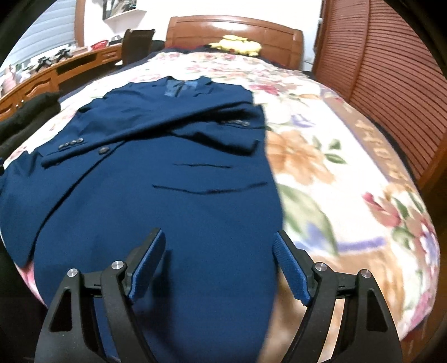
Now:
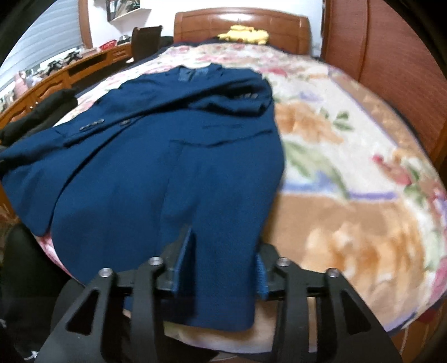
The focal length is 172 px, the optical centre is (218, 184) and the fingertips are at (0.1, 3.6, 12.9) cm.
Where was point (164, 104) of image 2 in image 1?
[148, 128]
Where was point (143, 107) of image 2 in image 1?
[125, 129]
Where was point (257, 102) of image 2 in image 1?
[249, 135]
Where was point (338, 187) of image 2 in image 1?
[328, 241]
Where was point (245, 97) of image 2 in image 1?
[236, 125]
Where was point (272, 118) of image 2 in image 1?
[264, 154]
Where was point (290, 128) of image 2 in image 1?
[281, 166]
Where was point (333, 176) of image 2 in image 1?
[324, 227]
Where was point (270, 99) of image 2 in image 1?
[262, 130]
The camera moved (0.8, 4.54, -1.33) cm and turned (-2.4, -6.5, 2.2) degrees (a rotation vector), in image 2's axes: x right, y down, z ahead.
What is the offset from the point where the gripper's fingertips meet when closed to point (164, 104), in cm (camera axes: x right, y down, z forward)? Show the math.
In image 1: (148, 128)
Lens distortion: too large to triangulate
Depth ≈ 26.3 cm
Right of the camera ≈ -9.3 cm
Down from the camera ≈ -13.9 cm
Offset = (right, down, depth) − fingertips = (-9.3, -13.9, 26.3) − (0.1, 3.6, 12.9) = (-9.4, -17.5, 13.4) cm
Between the fingers? no
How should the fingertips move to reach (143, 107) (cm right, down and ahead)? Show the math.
In image 1: (125, 129)
Lens distortion: too large to triangulate
Depth ≈ 26.3 cm
Right of the camera ≈ -13.4 cm
Down from the camera ≈ -13.9 cm
Offset = (right, down, depth) − fingertips = (-13.4, -13.9, 26.3) − (0.1, 3.6, 12.9) = (-13.5, -17.5, 13.4) cm
Between the fingers? no
